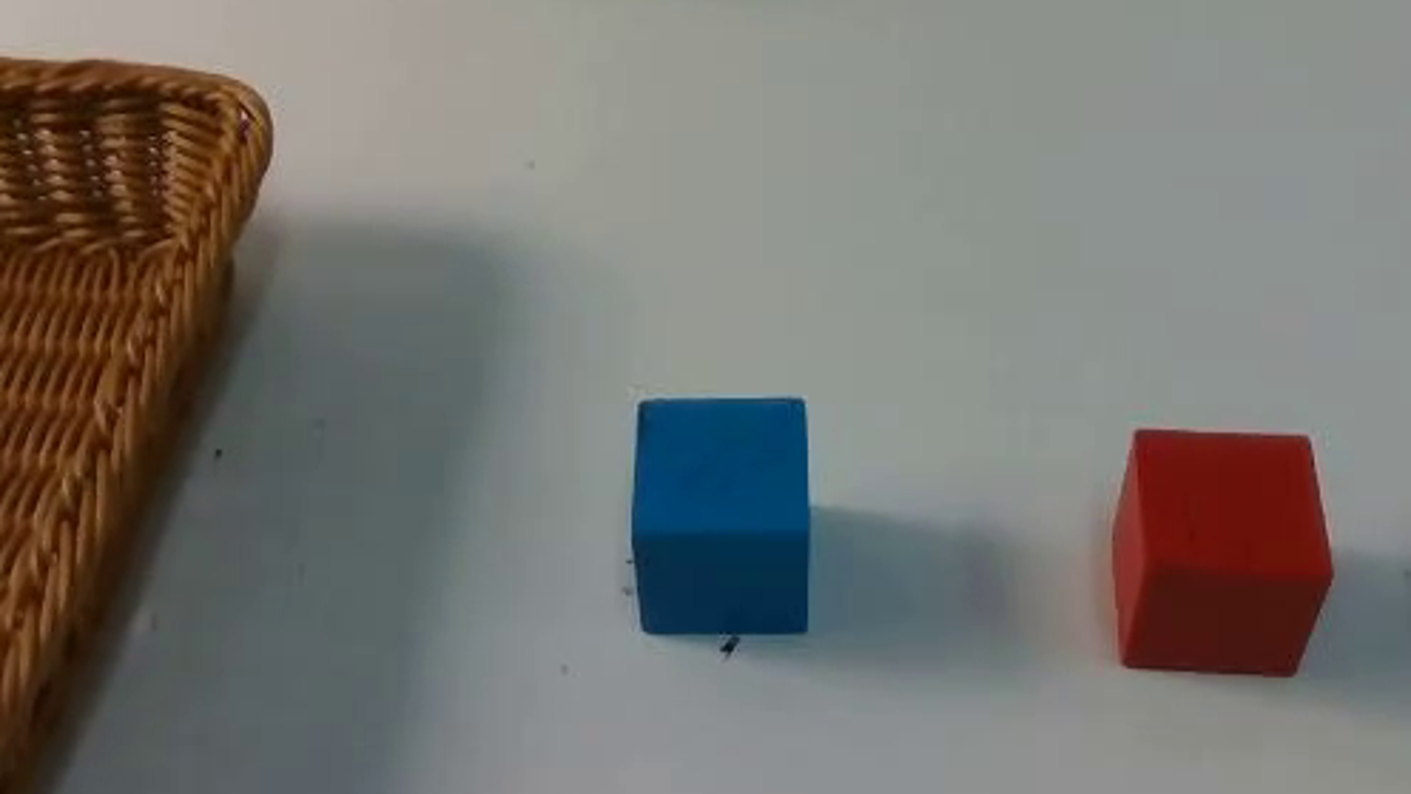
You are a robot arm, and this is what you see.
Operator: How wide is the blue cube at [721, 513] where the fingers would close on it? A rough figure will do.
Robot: 2in
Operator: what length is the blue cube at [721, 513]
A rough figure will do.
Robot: 3in
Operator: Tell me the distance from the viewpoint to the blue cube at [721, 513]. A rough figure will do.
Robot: 18in
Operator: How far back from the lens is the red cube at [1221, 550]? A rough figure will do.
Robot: 18in
